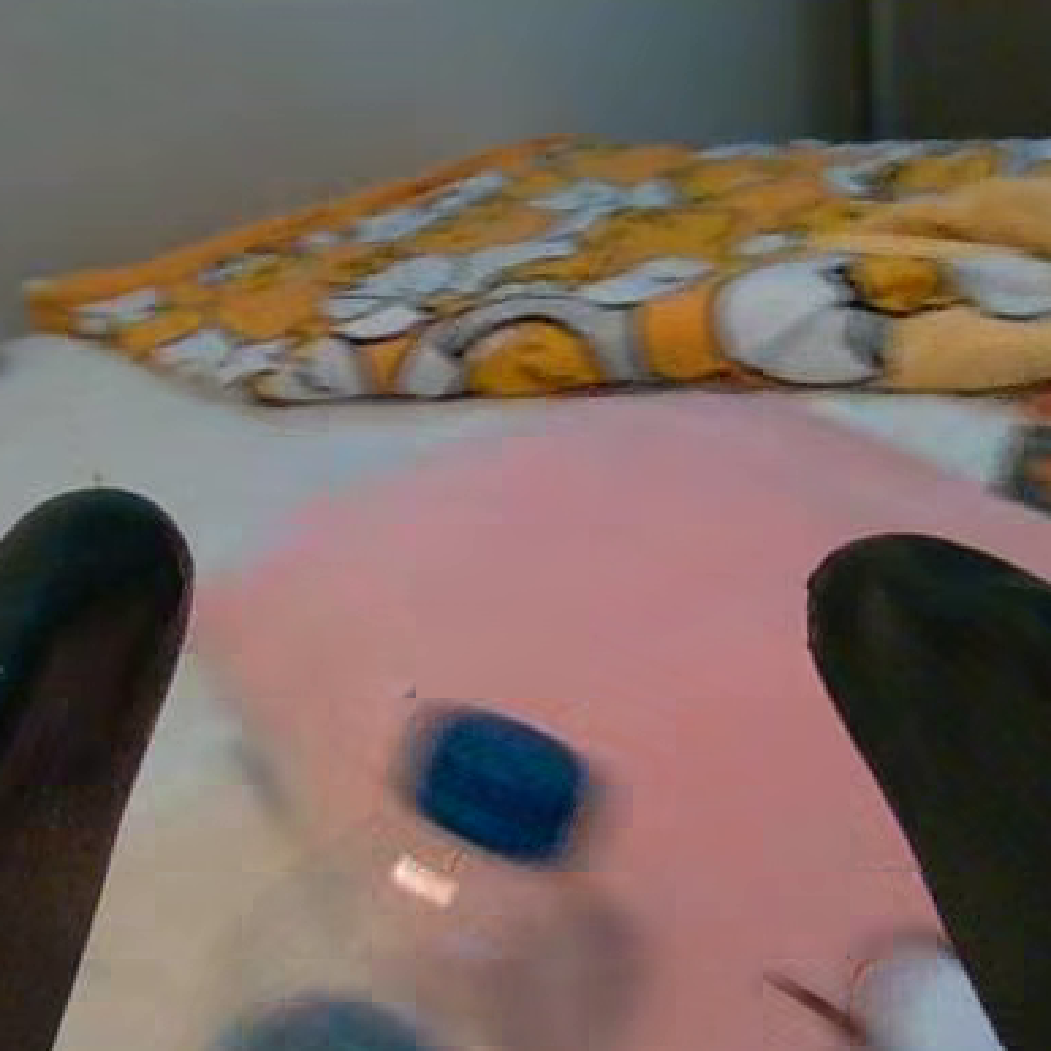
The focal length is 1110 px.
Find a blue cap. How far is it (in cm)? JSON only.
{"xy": [498, 780], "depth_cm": 16.4}
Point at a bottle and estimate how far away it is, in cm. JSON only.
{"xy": [425, 984], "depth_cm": 19.4}
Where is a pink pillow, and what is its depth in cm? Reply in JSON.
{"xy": [593, 577], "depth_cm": 26.8}
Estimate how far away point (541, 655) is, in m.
0.250
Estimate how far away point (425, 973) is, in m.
0.195
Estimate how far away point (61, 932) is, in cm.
7.8
